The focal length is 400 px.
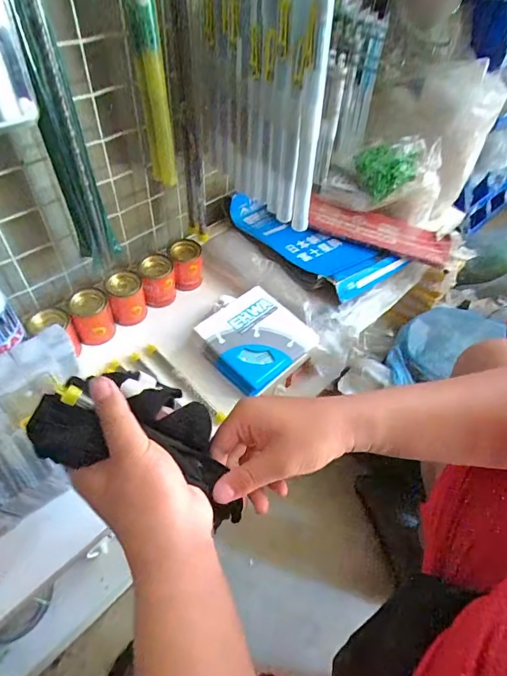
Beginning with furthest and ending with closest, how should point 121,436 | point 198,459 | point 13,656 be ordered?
point 13,656 > point 198,459 > point 121,436

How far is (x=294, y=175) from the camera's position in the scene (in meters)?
0.483

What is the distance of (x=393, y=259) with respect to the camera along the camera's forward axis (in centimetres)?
67.0

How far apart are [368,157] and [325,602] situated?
0.779 m

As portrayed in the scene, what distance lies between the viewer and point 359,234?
0.683 m

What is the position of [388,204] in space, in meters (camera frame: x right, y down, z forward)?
(0.235, -0.232, 0.691)

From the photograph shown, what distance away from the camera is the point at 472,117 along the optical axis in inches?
26.06

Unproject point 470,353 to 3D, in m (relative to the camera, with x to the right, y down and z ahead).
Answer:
(0.306, 0.021, 0.560)

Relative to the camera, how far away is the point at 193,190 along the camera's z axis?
0.607 metres

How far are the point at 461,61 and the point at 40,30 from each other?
64.8cm

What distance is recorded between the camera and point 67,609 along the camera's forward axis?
2.319ft

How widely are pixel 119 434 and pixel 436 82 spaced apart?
2.480ft

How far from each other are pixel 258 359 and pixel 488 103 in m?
0.592

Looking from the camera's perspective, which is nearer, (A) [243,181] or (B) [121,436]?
(B) [121,436]

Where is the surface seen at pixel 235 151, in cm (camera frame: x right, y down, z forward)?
(-2.6, -26.3, 56.1)

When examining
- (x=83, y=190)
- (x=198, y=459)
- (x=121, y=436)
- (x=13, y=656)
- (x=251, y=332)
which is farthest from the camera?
(x=13, y=656)

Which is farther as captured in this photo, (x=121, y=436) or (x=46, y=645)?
(x=46, y=645)

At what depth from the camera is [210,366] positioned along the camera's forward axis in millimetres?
567

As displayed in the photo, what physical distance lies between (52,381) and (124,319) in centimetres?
16.6

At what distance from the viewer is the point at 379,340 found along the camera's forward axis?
3.176ft

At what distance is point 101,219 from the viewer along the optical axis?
1.573 feet

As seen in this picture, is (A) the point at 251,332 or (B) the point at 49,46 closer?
(B) the point at 49,46

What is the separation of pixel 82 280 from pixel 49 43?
32.5 centimetres
